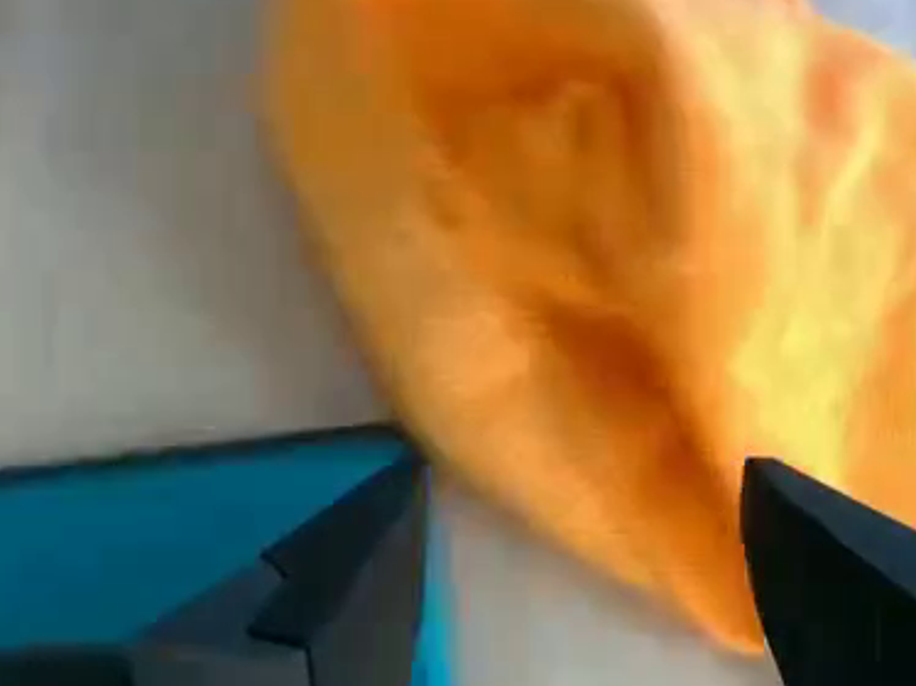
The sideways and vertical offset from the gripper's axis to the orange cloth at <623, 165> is 0.8 centimeters right and 3.5 centimeters up.
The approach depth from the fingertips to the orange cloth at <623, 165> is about 7.2 centimeters.
